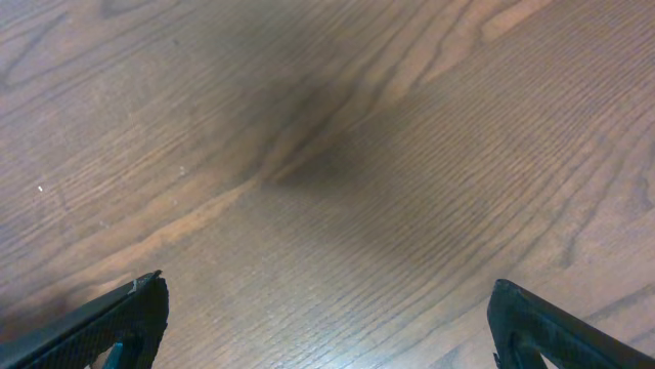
pixel (100, 303) depth value: 8 cm
deeper object, pixel (87, 93) vs pixel (19, 297): Pixel (87, 93)
Euclidean pixel (98, 110)–pixel (232, 103): 13 cm
pixel (100, 303) distance from pixel (87, 93): 33 cm
